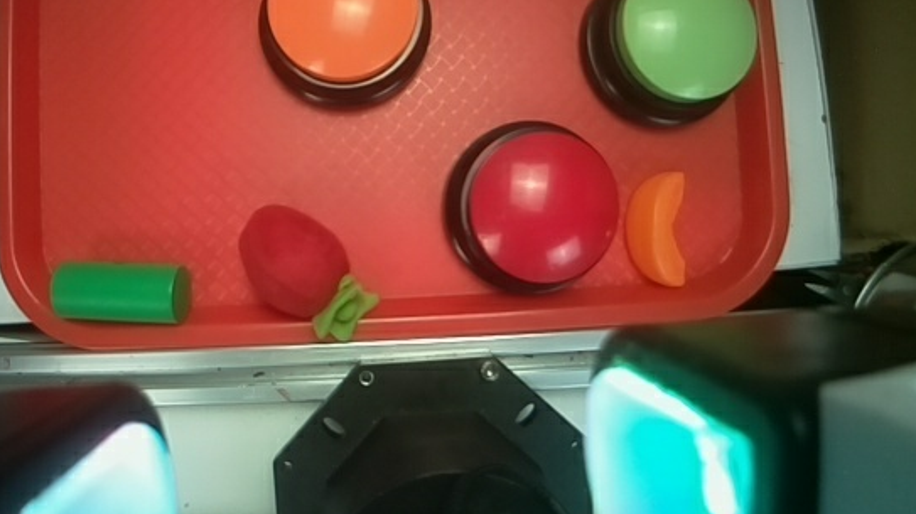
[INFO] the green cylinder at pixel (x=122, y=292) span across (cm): 2.9
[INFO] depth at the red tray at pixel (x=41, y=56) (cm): 29.3
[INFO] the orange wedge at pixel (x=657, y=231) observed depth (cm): 28.1
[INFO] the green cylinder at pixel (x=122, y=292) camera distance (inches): 10.5
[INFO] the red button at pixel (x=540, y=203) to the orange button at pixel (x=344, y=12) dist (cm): 13.0
